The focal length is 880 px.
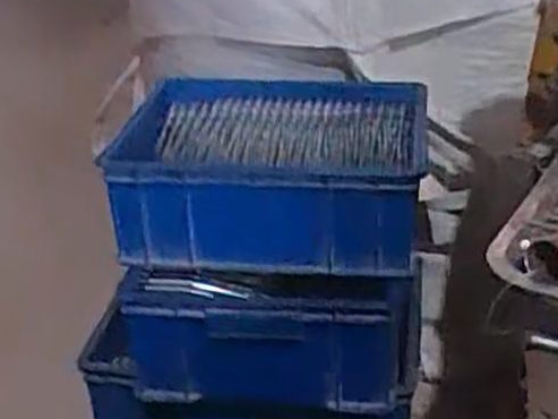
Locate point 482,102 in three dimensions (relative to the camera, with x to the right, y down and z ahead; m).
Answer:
(0.265, -0.140, 1.138)

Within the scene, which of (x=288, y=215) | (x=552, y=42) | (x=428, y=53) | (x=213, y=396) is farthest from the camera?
(x=428, y=53)

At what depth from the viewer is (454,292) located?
52.10 inches

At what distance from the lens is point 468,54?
1.089 m

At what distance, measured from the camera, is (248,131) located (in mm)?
1057

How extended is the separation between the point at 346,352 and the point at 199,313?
0.525ft

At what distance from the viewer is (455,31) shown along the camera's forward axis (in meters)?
1.059

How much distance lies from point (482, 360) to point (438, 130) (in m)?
0.449

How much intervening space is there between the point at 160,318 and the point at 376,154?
307 mm

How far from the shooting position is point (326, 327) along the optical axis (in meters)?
0.910

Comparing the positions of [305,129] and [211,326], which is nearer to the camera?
[211,326]

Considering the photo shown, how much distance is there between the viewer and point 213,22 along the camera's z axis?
126.5 cm

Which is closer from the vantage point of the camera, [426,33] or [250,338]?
[250,338]

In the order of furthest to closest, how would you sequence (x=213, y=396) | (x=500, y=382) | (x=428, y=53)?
1. (x=500, y=382)
2. (x=428, y=53)
3. (x=213, y=396)

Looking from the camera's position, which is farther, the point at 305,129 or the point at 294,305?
the point at 305,129

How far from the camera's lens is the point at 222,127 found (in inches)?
42.14

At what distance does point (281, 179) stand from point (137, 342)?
25.8cm

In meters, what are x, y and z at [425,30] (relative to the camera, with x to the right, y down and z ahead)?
(0.178, -0.218, 1.060)

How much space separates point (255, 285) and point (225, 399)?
0.139 m

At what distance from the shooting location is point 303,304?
910 millimetres

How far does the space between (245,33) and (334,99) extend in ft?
0.822

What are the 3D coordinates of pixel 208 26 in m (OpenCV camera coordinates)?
(-0.104, -0.271, 1.286)

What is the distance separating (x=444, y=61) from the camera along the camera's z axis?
43.19 inches
